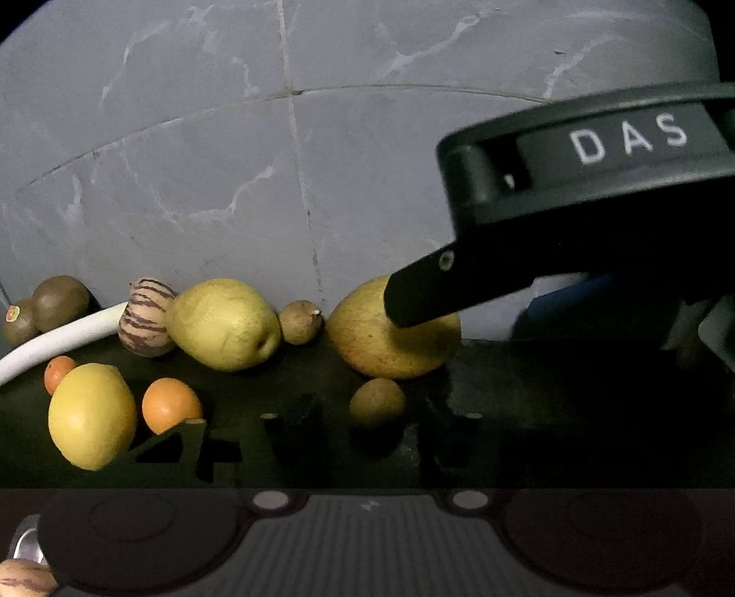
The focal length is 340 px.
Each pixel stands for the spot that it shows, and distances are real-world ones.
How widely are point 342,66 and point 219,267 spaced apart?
144 millimetres

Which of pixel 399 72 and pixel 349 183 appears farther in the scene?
pixel 349 183

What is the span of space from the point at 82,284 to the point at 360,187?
0.28m

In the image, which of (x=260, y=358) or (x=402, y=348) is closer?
(x=402, y=348)

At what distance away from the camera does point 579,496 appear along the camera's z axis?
5.3cm

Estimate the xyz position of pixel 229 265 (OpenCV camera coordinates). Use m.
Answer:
(-0.090, -0.033, 0.202)

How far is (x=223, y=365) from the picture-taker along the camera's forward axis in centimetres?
17.1

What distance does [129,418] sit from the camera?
0.477 ft

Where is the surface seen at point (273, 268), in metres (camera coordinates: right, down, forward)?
(-0.059, -0.030, 0.199)

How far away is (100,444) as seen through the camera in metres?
0.12

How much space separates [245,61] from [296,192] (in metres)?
0.07

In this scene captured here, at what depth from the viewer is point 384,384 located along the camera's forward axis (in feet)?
0.51

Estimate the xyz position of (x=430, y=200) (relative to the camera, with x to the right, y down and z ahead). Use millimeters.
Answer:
(28, -56, 155)

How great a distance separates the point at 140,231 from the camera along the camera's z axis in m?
0.19

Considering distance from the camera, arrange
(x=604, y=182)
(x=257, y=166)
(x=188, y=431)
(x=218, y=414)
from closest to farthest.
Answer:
(x=604, y=182) → (x=188, y=431) → (x=257, y=166) → (x=218, y=414)

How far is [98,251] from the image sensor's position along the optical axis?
211 millimetres

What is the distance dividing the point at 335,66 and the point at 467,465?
152mm

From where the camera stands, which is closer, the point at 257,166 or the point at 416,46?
the point at 416,46

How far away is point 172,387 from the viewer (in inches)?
6.01

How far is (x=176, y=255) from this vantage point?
20.2 cm

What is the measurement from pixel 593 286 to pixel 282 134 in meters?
0.17

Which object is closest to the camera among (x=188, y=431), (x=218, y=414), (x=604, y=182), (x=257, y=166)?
(x=604, y=182)

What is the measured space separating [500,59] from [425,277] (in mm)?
101
